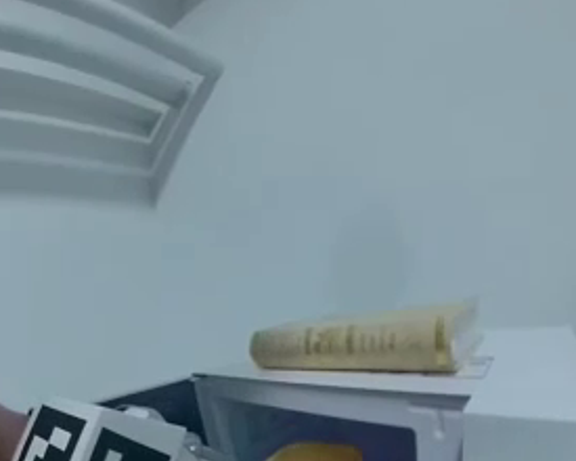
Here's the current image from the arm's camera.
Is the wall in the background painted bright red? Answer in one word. No
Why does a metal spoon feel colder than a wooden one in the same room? Metal conducts heat away from your hand faster than wood does, so it feels colder even at the same temperature.
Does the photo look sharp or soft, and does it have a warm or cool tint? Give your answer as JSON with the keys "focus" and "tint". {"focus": "soft", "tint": "cool"}
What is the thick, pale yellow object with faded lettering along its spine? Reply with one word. Book
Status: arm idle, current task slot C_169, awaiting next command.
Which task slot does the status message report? The status message reports task slot C_169.
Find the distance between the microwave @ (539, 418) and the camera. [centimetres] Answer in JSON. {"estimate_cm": 11.3}
